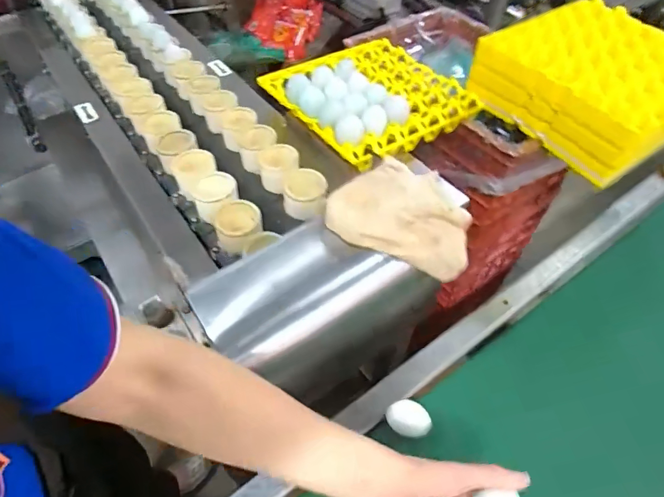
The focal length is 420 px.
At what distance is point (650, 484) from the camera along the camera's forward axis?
512 millimetres

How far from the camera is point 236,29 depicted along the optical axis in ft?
5.391

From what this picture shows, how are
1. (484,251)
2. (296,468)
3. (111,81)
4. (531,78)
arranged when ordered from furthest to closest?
1. (484,251)
2. (111,81)
3. (531,78)
4. (296,468)

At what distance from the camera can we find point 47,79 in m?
1.387

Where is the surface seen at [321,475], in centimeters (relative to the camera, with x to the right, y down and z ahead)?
(-0.9, 19.8, 36.7)

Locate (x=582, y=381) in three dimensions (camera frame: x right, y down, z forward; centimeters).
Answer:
(35.7, 19.0, 59.9)

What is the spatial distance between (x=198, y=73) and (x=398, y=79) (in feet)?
1.274

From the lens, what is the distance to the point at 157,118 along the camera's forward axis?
71.6 centimetres

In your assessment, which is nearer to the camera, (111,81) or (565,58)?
(565,58)

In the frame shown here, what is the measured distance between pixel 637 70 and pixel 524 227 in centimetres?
40.7

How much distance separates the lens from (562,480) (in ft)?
1.779

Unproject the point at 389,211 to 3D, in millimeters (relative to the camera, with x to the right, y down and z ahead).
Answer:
(68, -43, 497)

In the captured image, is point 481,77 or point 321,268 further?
point 481,77

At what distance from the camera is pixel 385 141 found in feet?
2.189

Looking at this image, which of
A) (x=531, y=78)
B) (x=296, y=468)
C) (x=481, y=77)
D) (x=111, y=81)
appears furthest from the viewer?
(x=111, y=81)

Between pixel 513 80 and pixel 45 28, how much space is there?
3.914 feet

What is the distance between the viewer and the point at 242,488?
0.500 meters

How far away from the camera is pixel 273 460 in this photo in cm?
36.0

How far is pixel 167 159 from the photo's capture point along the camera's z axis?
64.2 cm

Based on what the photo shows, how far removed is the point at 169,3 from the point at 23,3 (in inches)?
18.04

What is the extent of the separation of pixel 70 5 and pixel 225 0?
68.8 centimetres

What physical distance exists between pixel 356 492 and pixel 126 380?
21.5cm
